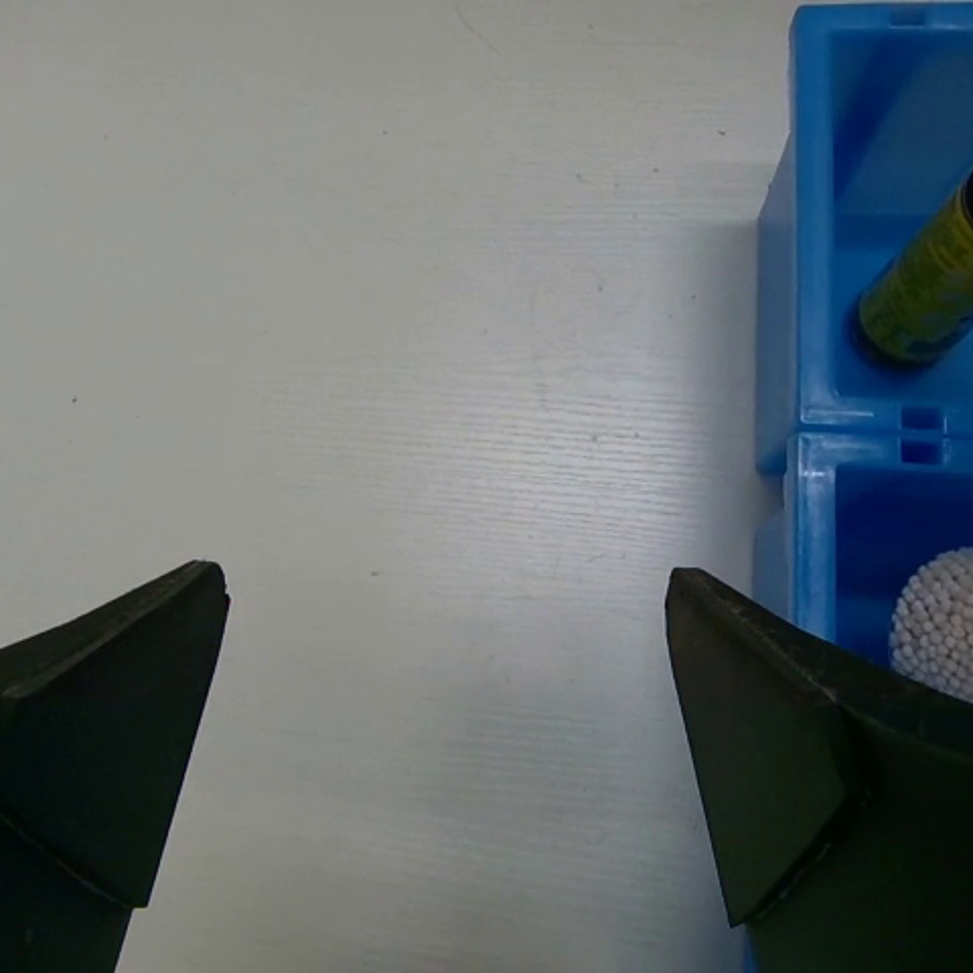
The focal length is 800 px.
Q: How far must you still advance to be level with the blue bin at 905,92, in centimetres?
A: 21.3
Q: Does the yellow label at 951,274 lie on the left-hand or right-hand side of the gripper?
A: right
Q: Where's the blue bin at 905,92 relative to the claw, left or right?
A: right
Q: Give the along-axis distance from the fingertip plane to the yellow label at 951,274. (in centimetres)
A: 15.4
